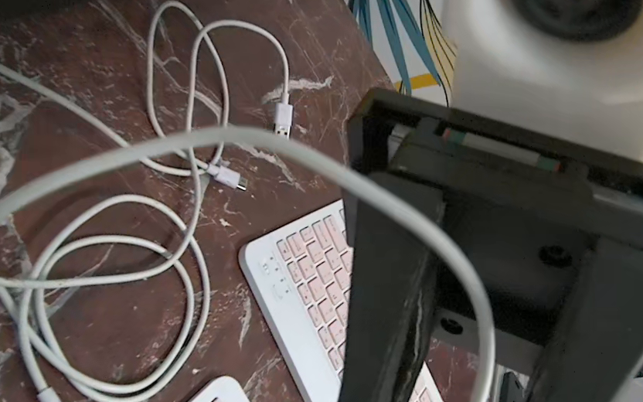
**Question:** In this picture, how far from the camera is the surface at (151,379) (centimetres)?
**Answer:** 27.9 cm

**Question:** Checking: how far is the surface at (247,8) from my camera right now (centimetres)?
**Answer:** 47.2 cm

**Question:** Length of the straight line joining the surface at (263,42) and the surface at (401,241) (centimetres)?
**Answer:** 38.6 cm

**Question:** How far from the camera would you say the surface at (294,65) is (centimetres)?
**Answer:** 49.5 cm

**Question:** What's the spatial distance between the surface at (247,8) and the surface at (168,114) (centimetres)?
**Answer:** 15.6 cm

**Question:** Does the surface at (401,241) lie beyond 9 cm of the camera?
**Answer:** yep

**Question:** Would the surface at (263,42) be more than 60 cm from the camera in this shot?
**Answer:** nope

